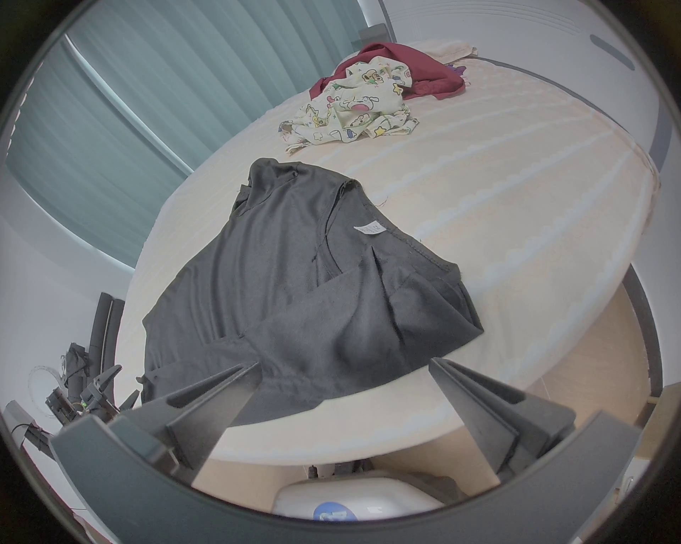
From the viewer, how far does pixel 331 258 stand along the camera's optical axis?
20.2 centimetres

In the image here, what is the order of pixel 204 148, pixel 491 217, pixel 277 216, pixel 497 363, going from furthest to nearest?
pixel 204 148 > pixel 277 216 > pixel 491 217 > pixel 497 363

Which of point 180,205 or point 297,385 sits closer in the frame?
point 297,385

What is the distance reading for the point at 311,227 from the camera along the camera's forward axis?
0.769 ft

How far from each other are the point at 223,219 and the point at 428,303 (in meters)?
0.426

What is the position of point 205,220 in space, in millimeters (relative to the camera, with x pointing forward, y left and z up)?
(418, 365, 140)

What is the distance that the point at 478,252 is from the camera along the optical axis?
0.148m

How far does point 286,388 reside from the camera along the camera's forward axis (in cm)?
15.7

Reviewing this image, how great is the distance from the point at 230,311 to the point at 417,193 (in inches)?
11.33

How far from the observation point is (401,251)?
0.575 ft

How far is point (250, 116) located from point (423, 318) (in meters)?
1.682

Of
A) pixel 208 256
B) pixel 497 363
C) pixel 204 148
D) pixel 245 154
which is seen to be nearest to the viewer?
pixel 497 363

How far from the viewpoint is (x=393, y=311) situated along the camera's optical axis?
15.1cm

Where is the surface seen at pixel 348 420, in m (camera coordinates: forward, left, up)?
(0.132, -0.007, -0.127)

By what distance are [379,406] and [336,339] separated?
0.068m

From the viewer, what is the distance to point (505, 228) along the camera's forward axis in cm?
14.4

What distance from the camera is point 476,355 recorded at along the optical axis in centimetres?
11.8

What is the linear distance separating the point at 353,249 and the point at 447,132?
10.29 inches

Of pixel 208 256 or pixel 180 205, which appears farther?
pixel 180 205

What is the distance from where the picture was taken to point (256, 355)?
0.181 meters

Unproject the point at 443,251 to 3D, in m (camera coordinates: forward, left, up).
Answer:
(0.162, -0.099, 0.019)

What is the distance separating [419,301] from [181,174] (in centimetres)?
193.2

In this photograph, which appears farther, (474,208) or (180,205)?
(180,205)
